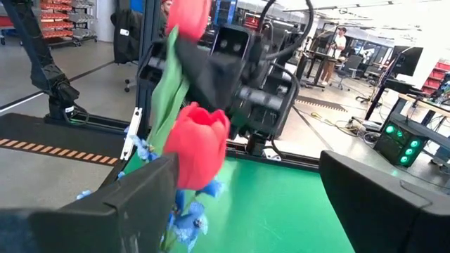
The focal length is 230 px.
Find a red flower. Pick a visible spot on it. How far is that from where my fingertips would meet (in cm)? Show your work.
Where the fingertips would meet: at (246, 163), depth ~ 10.9 cm
Red flower: at (190, 11), depth ~ 17.1 cm
Ahead = object depth - fingertip depth = 17.1 - 10.9 = 6.2 cm
Right of the fingertips ~ -3.6 cm
Down from the fingertips ~ -10.4 cm
Distance = sqrt(ahead**2 + right**2 + down**2) = sqrt(6.2**2 + (-3.6)**2 + (-10.4)**2) = 12.6 cm
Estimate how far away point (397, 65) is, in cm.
336.3
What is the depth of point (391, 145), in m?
3.141
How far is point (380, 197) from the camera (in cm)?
7.0
